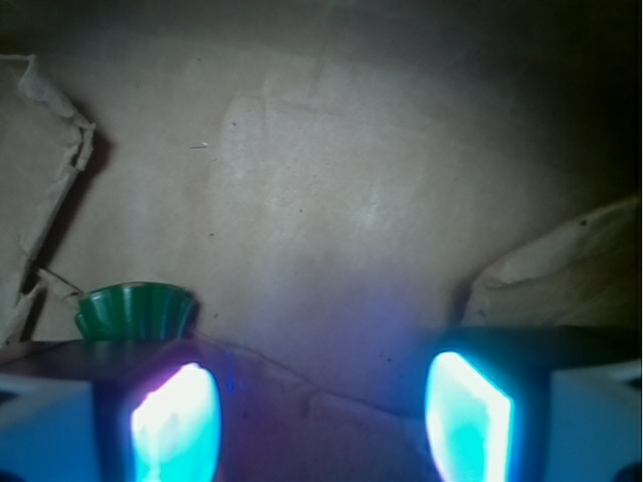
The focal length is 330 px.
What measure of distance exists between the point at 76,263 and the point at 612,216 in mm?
131

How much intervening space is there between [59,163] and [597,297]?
0.441ft

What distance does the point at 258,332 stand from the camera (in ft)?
0.259

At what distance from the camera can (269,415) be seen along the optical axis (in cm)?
7.8

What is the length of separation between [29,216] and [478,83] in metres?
0.116

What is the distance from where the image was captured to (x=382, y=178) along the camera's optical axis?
7.9 cm

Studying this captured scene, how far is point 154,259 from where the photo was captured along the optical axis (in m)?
0.081

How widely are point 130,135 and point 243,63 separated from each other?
0.034 meters

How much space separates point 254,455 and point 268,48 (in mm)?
98

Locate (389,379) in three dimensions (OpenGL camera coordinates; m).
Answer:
(0.020, -0.031, -0.077)

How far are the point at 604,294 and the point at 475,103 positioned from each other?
53mm

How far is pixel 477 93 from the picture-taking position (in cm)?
7.4

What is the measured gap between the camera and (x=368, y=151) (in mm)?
79

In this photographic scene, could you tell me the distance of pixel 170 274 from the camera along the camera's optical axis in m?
0.081

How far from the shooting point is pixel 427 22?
69 millimetres

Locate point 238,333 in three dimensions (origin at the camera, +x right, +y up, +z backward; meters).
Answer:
(-0.016, -0.021, -0.079)

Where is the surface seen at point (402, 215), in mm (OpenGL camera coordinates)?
(23, 7, -78)

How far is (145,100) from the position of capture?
8.2 centimetres
